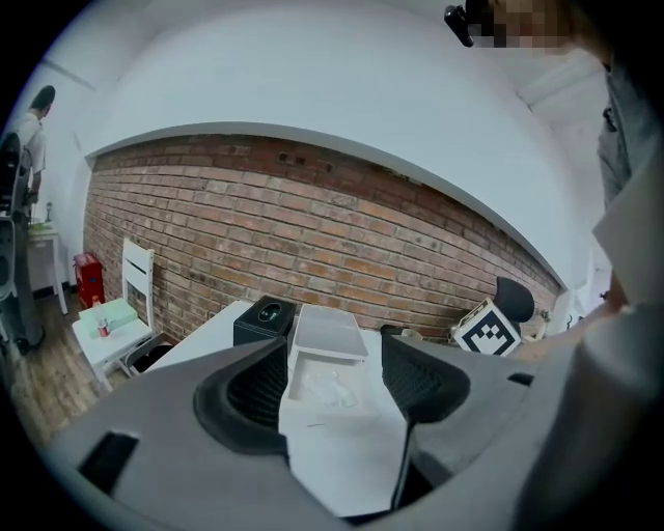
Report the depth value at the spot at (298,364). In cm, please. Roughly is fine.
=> 35 cm.
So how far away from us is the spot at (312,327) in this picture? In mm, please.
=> 439 mm.
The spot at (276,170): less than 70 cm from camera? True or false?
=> True.
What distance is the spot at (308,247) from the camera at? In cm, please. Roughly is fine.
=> 60 cm.
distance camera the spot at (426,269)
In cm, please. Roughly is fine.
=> 64 cm.
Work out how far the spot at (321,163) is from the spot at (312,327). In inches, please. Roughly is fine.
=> 23 in.
